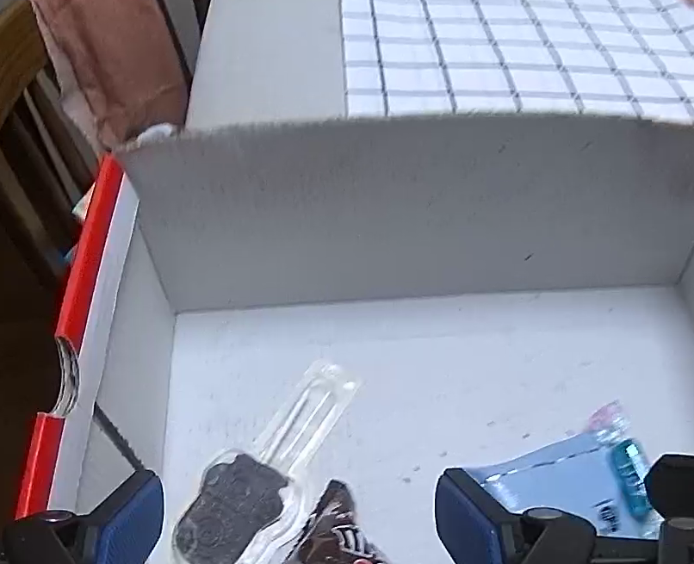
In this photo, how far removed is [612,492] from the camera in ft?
0.794

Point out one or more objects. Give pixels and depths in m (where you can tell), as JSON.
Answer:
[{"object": "white cardboard box", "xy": [419, 212], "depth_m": 0.283}, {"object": "clear wrapper", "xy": [235, 511]}, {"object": "light blue snack packet", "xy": [571, 481], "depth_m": 0.242}, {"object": "pink towel", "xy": [102, 22], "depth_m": 0.639}]

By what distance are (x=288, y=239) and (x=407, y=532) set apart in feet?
0.454

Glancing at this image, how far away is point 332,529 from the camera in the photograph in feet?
0.708

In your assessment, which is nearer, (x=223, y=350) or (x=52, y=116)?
(x=223, y=350)

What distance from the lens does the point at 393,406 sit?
288 mm

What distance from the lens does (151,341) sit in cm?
27.8

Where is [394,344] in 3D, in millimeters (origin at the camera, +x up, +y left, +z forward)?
(-30, -23, 309)

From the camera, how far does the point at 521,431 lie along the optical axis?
0.277 m

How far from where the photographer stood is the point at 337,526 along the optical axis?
0.223m

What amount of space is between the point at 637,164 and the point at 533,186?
49mm

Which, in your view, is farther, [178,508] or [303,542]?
[178,508]

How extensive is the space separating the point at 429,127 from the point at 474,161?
26 millimetres

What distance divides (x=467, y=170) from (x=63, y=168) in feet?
1.747

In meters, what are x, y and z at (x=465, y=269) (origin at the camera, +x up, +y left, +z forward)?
(0.006, -0.058, 0.311)

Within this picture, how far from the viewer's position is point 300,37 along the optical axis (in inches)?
19.75

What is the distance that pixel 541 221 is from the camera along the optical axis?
289 mm

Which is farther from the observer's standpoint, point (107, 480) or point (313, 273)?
point (313, 273)
